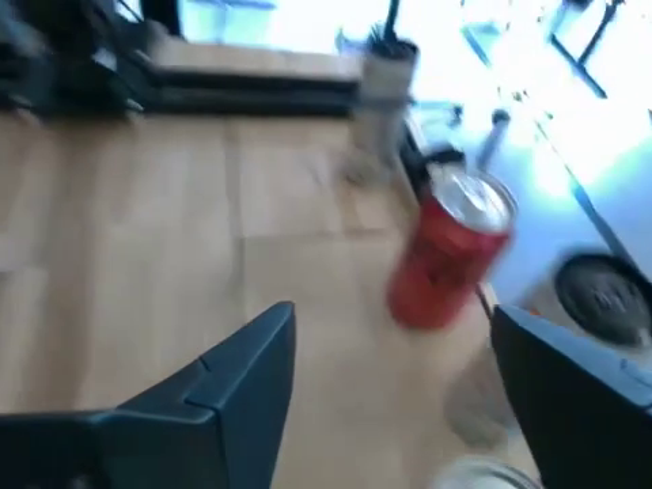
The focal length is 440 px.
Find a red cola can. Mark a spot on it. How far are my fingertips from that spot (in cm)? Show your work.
Where the fingertips would meet: at (407, 321), depth ~ 10.9 cm
Red cola can: at (462, 231), depth ~ 26.3 cm
Forward = object depth - fingertip depth = 26.3 - 10.9 = 15.4 cm
Right of the fingertips ~ 4.8 cm
Down from the fingertips ~ -2.7 cm
Total distance = sqrt(forward**2 + right**2 + down**2) = sqrt(15.4**2 + 4.8**2 + (-2.7)**2) = 16.4 cm
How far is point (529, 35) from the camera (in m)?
3.106
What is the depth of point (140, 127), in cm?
50.6
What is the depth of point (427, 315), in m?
0.328
